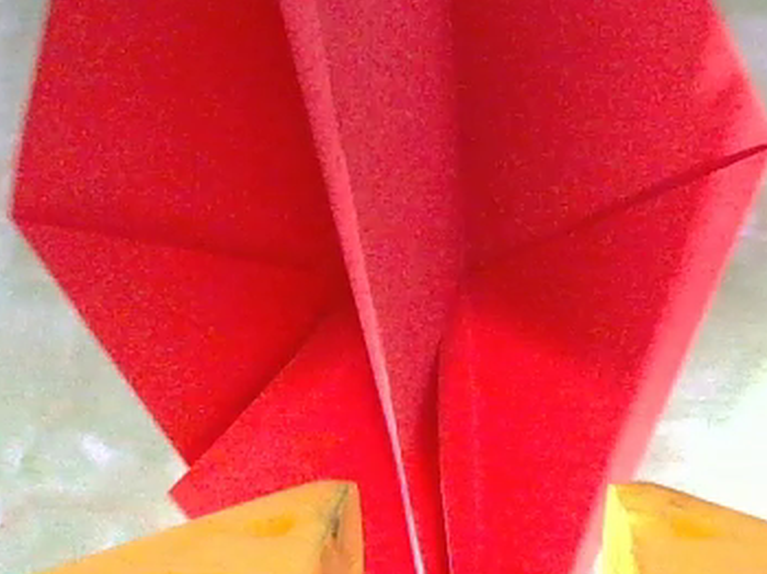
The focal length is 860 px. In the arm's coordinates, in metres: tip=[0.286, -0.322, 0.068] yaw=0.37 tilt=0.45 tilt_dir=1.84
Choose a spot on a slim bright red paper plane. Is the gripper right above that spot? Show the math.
Slim bright red paper plane: pixel (463, 139)
Where the gripper would land: (469, 366)
Offset right in the image ≈ -0.002 m
Offset up in the image ≈ 0.037 m
Image right, in the arm's axes = (cos(yaw), sin(yaw)) = (cos(0.37), sin(0.37)) = (0.932, 0.362)
Image up, in the arm's axes = (-sin(yaw), cos(yaw)) = (-0.362, 0.932)
Move = offset right · image right + offset up · image up = -0.002 · (0.932, 0.362) + 0.037 · (-0.362, 0.932) = (-0.015, 0.034) m
New position = tip + move = (0.286, -0.322) + (-0.015, 0.034) = (0.271, -0.288) m
Length of the move = √((-0.015)² + 0.034²) = 0.037 m
Lined up (within 0.02 m)? 0.037 ≥ 0.02, so no
